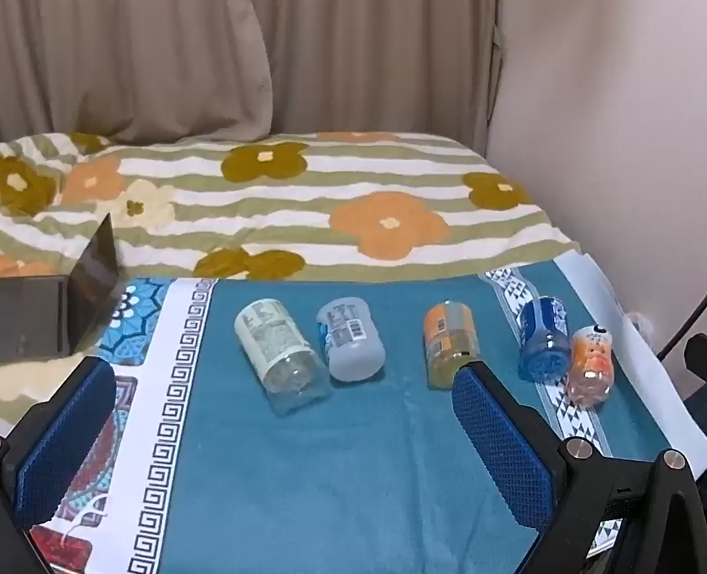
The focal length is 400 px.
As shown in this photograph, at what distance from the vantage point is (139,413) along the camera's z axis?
36.3cm

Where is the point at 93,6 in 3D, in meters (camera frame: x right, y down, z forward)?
(-0.869, -0.977, 0.909)

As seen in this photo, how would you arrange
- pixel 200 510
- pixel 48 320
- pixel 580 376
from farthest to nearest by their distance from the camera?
pixel 48 320, pixel 580 376, pixel 200 510

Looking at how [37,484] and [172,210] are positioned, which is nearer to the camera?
[37,484]

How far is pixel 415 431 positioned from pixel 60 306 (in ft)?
2.52

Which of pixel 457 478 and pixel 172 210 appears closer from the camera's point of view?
pixel 457 478

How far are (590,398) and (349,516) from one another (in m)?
0.29

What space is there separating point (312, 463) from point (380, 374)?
12.8 centimetres

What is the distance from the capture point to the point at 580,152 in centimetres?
102.1

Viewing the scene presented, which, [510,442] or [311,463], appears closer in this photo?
[510,442]

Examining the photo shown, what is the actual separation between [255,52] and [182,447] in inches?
47.29

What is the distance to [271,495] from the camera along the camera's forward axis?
0.32m

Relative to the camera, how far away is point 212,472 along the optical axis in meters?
0.33

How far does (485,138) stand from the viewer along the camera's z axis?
1.52 m

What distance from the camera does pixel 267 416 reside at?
0.38m

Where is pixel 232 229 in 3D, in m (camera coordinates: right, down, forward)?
(-0.291, -0.138, 0.930)

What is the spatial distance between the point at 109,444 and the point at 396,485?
0.28m

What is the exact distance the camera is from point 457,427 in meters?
0.39

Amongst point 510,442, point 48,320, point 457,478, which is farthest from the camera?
point 48,320

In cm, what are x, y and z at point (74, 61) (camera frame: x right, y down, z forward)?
(-99.3, -81.8, 102.0)

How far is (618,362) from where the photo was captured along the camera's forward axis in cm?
44.4

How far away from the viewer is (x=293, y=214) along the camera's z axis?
980 mm

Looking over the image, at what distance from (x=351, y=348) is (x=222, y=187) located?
0.83m
